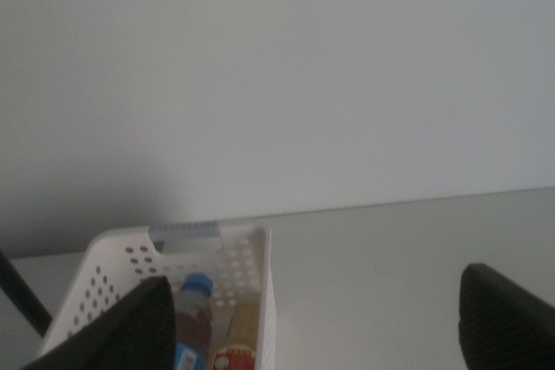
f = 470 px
distance camera the blue cap at (x=196, y=282)
49.9 cm

Tell me if the blue cap at (x=196, y=282) is further right than the fingers. (Y/N)
N

